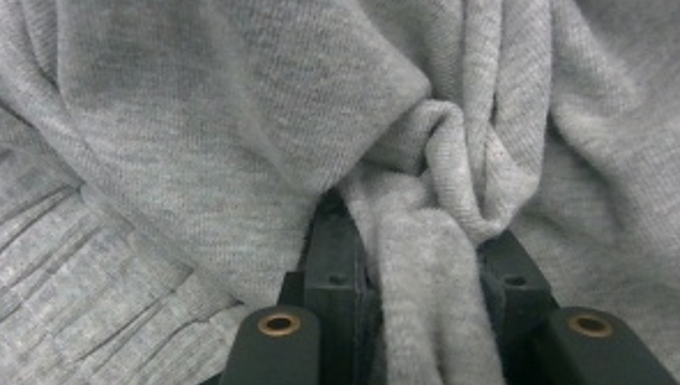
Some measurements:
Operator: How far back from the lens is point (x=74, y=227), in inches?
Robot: 4.0 inches
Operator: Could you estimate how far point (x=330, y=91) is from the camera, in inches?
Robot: 3.2 inches
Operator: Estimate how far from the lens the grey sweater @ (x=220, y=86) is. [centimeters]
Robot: 8.4 centimeters
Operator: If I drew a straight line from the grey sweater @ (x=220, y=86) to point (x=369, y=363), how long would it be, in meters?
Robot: 0.051 meters
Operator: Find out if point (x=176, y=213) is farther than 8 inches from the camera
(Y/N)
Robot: N
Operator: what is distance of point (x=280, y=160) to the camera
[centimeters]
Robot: 8.6 centimeters
